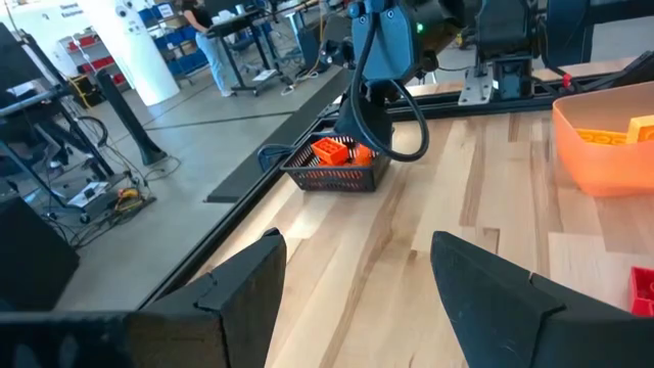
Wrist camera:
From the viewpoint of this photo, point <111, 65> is 4.90 meters away.
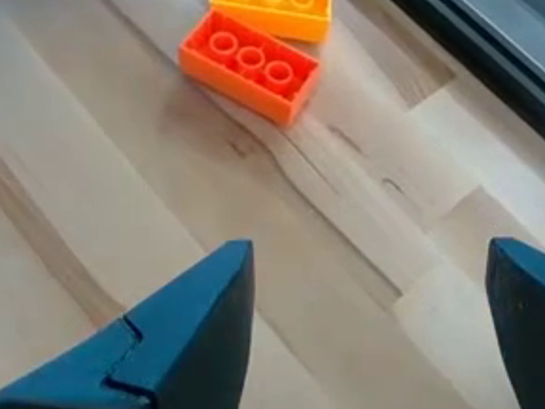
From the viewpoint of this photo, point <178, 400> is 0.07 meters away.
